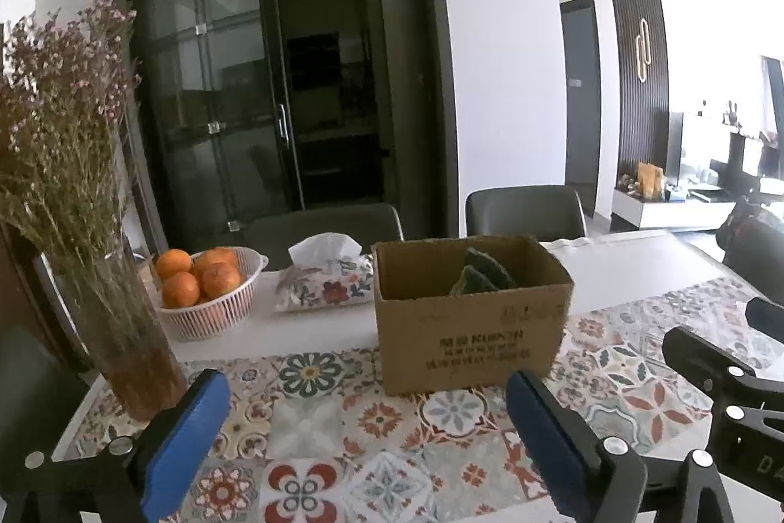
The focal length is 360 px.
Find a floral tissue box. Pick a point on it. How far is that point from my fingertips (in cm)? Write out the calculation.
Where the fingertips would meet: at (366, 366), depth ≈ 13.1 cm
Floral tissue box: at (337, 283), depth ≈ 62.6 cm
Forward = object depth − fingertip depth = 62.6 − 13.1 = 49.5 cm
Right of the fingertips ≈ -5.2 cm
Down from the fingertips ≈ -1.7 cm
Distance = √(forward² + right² + down²) = √(49.5² + (-5.2)² + (-1.7)²) = 49.8 cm
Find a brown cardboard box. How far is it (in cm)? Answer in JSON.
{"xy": [436, 340], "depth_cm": 39.5}
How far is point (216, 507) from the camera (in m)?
0.304
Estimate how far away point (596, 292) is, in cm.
59.1
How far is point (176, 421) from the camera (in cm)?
8.1
